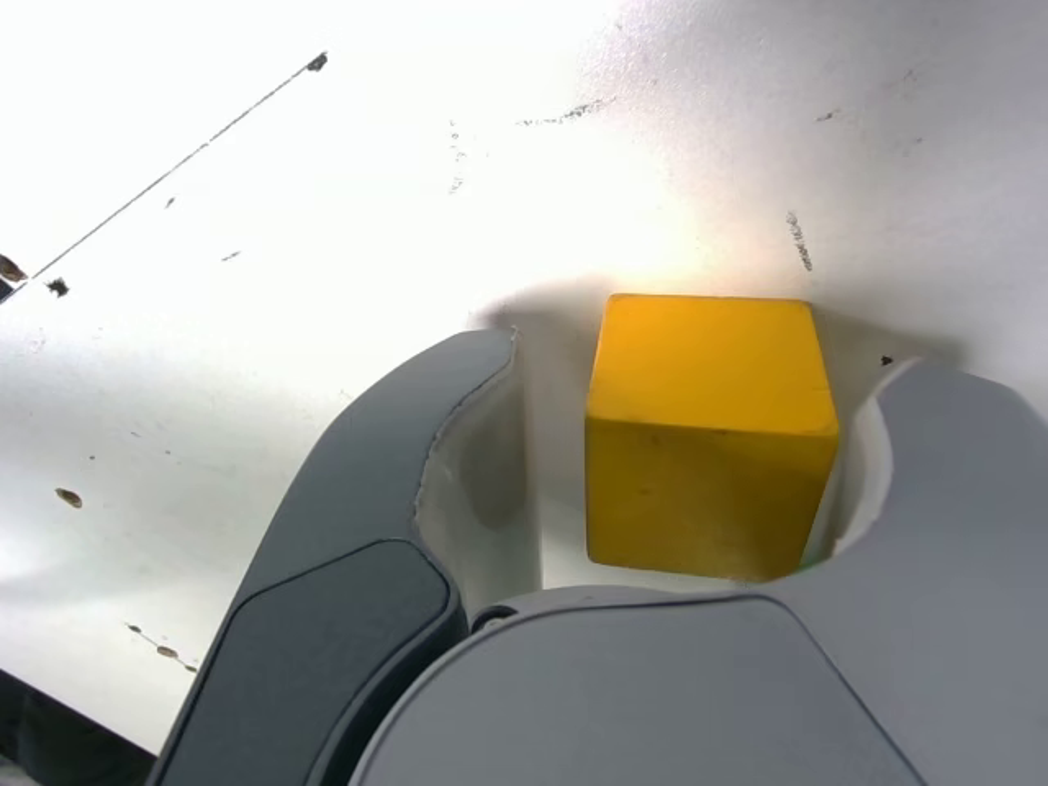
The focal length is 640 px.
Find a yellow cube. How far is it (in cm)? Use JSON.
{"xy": [711, 418], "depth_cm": 10.1}
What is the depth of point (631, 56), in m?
0.11
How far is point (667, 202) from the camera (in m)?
0.12
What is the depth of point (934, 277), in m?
0.12
